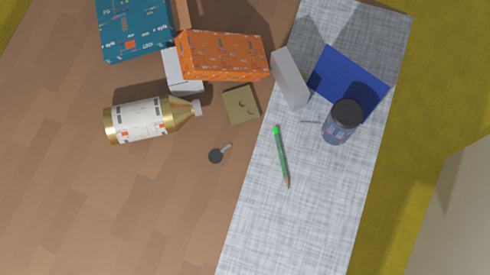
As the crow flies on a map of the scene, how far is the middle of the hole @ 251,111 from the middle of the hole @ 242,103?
2.2 centimetres
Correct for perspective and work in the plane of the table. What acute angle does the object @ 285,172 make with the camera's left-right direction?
79°
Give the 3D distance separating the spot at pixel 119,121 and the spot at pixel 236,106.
21.3 centimetres
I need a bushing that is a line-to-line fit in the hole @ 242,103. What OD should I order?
1.3 centimetres
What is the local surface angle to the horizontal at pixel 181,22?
0°
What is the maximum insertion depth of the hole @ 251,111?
0.3 centimetres
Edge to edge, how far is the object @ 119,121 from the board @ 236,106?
4.4 centimetres
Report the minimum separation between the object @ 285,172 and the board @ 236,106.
3.2 centimetres
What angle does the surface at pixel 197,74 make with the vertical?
1°
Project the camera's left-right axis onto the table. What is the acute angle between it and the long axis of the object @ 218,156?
57°
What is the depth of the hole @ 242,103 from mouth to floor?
0.6 centimetres
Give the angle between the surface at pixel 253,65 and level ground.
37°
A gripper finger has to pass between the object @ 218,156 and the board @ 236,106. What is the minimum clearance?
3.3 centimetres
